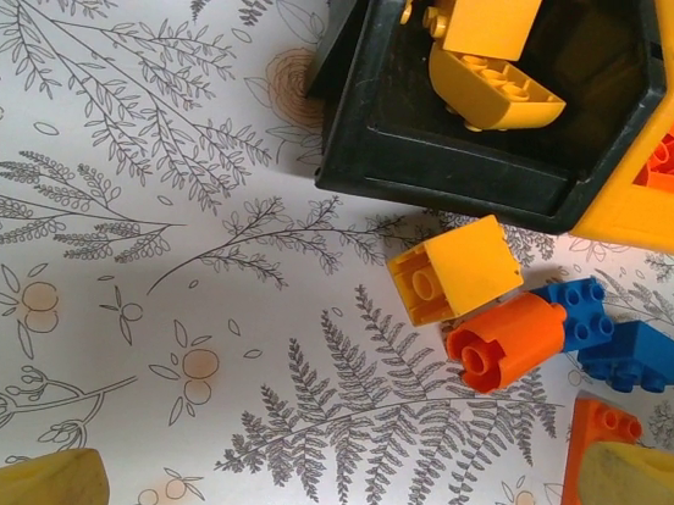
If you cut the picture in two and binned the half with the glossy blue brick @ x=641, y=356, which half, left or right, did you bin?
Right.
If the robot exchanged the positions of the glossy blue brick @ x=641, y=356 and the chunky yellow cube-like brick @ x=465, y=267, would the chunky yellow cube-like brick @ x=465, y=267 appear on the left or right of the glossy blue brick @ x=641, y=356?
Right.
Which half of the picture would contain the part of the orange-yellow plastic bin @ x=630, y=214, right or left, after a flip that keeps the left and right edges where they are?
Right.
